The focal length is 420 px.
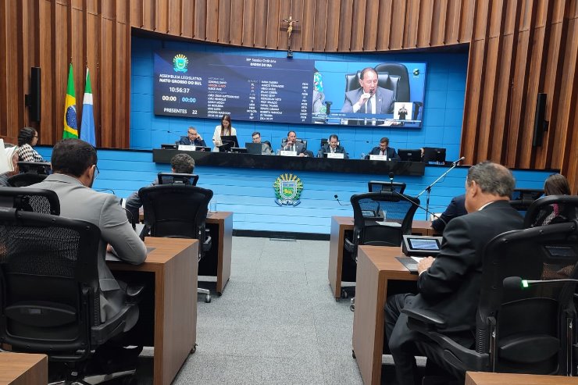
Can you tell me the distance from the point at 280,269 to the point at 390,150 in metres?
3.20

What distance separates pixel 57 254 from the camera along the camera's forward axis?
57.2 inches

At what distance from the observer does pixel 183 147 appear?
568 centimetres

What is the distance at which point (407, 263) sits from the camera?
1.95 metres

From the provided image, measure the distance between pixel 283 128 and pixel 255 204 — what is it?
260 cm

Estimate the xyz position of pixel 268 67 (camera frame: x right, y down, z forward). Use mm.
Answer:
(-370, -2233, 7574)

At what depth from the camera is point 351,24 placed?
752 cm

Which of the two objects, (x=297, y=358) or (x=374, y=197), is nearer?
(x=297, y=358)

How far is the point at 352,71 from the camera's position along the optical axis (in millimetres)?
7625

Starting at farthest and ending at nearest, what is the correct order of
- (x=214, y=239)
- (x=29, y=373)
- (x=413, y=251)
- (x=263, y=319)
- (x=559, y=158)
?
1. (x=559, y=158)
2. (x=214, y=239)
3. (x=263, y=319)
4. (x=413, y=251)
5. (x=29, y=373)

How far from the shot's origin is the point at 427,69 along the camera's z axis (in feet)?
24.9

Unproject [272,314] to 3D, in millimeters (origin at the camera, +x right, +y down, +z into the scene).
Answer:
(-119, 867, 3016)

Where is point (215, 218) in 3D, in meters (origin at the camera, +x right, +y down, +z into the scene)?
(-0.60, 0.21, 3.47)

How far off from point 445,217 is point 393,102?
5.00m

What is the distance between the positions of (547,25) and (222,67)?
5101 millimetres

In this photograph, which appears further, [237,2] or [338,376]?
[237,2]

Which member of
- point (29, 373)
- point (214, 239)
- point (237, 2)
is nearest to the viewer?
point (29, 373)

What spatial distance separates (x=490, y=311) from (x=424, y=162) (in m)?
4.54

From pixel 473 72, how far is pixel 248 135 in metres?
3.99

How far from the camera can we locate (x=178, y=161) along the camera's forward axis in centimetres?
340

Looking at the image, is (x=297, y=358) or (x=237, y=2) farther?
(x=237, y=2)

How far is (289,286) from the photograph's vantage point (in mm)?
3678

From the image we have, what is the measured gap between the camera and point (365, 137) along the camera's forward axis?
785 centimetres
